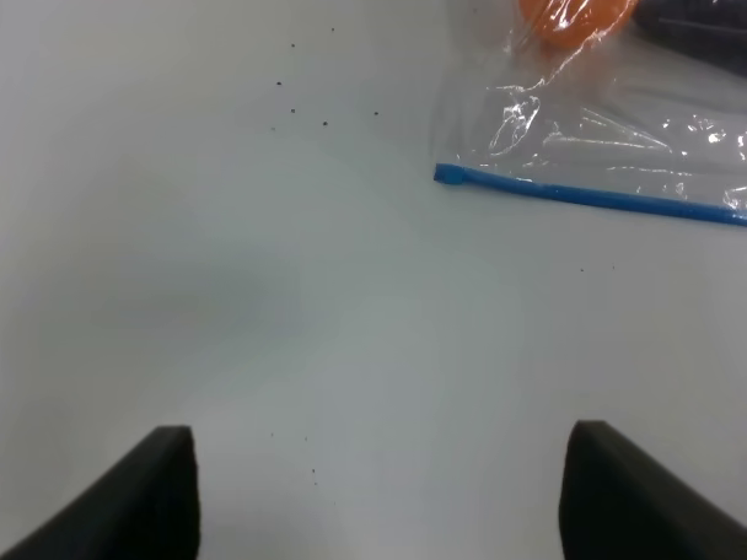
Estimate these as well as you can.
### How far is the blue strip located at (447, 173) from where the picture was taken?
roughly 455 mm

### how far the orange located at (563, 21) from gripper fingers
roughly 441 mm

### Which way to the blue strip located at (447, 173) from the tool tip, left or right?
right

